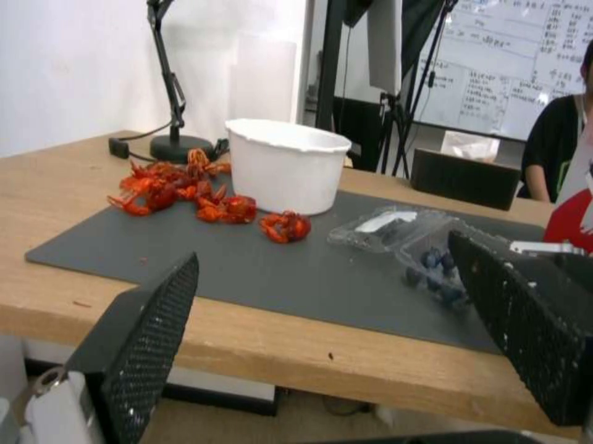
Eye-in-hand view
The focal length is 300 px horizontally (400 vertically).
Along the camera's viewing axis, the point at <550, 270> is 8.6cm out.
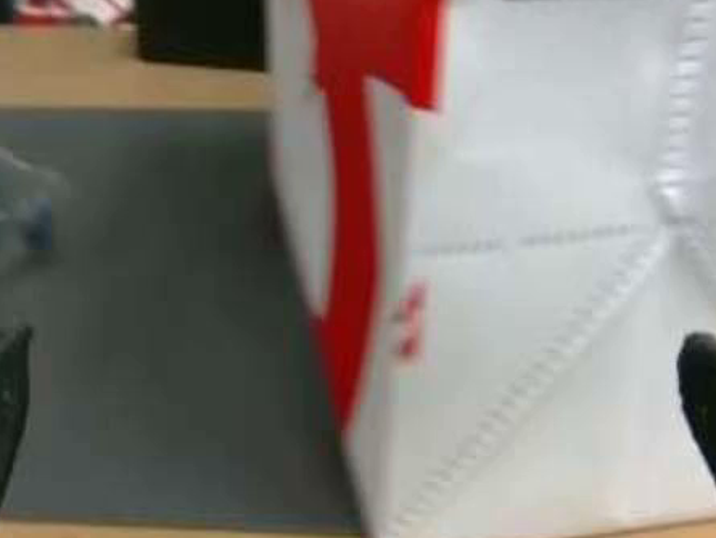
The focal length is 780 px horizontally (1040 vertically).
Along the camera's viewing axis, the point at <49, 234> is 46.5cm out.
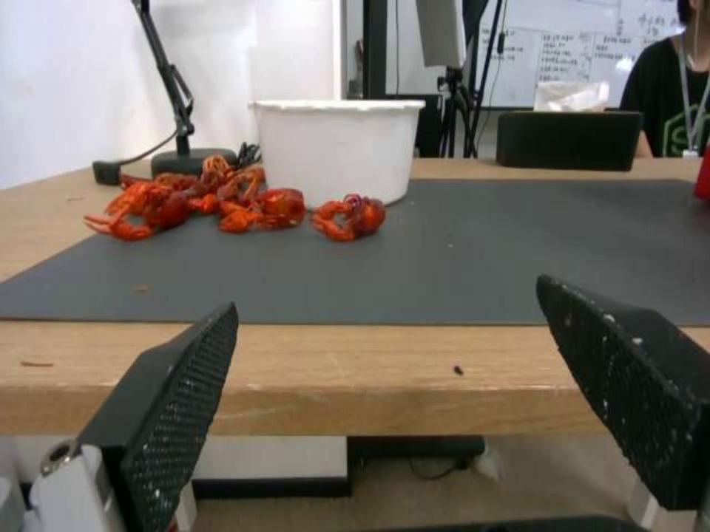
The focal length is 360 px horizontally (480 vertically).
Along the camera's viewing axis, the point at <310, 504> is 103.6cm out.
